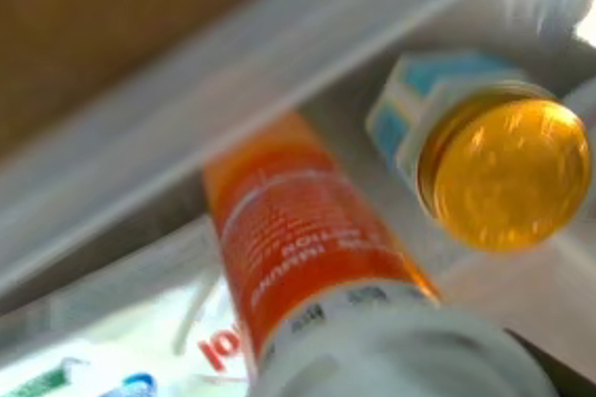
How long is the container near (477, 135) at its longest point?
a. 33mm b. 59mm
b.
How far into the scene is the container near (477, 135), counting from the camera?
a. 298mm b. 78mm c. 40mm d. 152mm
d.
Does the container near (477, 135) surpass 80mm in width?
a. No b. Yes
a.
